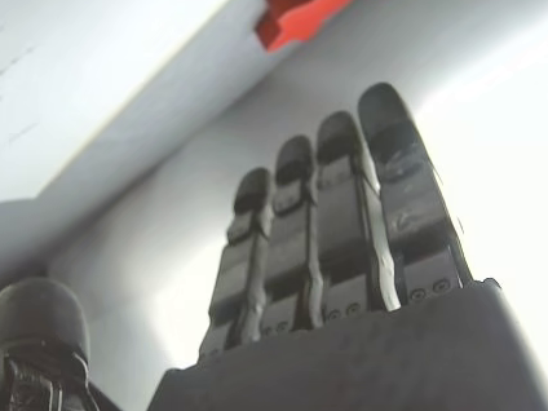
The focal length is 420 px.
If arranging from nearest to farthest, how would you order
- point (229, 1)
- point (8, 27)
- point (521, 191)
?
point (8, 27) → point (229, 1) → point (521, 191)

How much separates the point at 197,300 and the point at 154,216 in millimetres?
99

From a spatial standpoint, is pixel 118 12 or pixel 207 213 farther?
pixel 207 213

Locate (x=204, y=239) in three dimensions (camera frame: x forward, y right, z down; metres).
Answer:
(0.421, -0.069, 0.034)

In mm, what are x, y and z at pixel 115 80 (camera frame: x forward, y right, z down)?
(222, -80, -62)

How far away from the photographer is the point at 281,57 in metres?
0.363

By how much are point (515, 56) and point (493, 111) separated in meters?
0.036

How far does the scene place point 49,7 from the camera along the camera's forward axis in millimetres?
147

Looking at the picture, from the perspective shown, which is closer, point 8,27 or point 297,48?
point 8,27

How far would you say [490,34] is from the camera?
1.001ft

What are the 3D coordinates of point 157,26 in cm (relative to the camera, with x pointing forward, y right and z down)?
(20.0, -5.2, -7.9)

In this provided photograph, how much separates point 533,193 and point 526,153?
0.029 metres

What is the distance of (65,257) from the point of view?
515mm

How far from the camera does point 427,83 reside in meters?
0.327

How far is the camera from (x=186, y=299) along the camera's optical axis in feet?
1.424

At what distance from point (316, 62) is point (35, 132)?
0.223 m

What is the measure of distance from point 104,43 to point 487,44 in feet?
0.815

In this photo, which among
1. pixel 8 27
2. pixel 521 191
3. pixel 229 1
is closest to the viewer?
pixel 8 27

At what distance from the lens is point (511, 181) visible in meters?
0.320

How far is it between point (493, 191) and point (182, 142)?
10.53 inches

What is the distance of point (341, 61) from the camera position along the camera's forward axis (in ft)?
1.150

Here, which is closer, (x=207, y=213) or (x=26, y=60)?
(x=26, y=60)

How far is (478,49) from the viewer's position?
12.20 inches
